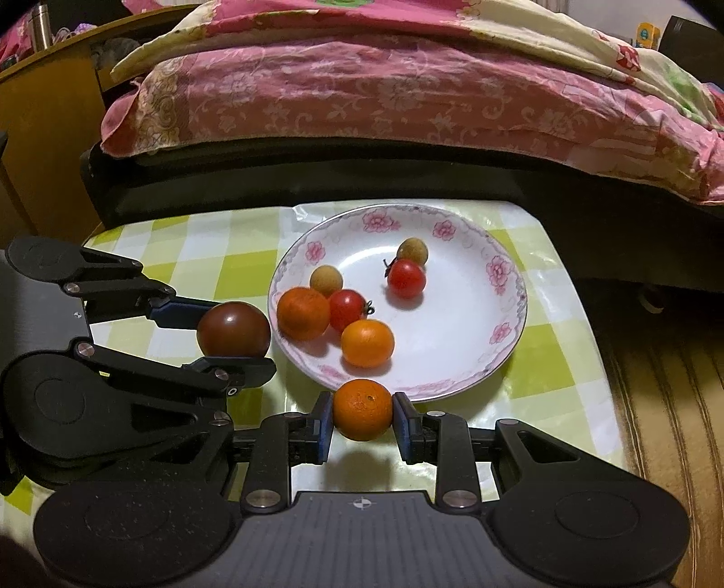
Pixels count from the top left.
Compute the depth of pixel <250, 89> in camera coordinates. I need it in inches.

10.2 inches

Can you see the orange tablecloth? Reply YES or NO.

NO

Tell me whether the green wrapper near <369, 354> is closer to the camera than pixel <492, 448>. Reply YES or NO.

no green wrapper in view

